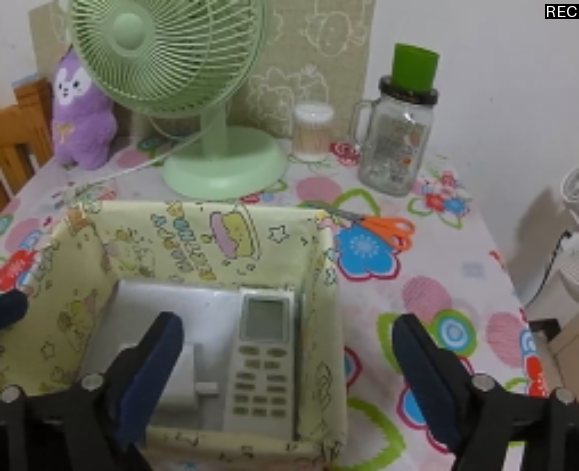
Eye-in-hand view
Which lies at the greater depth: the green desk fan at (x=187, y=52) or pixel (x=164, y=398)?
The green desk fan at (x=187, y=52)
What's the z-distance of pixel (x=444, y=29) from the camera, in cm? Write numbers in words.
Thirty-six centimetres
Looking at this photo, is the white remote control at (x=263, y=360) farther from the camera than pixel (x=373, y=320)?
No
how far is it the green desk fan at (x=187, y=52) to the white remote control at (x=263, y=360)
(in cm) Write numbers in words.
Twenty-four centimetres
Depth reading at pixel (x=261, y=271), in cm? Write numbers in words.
Twenty-four centimetres
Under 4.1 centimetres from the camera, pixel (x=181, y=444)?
No
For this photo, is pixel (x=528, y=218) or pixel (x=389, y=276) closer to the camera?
Pixel (x=389, y=276)
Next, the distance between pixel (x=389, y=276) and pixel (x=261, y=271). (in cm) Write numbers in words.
Thirteen centimetres
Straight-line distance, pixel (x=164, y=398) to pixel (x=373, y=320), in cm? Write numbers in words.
Eighteen centimetres
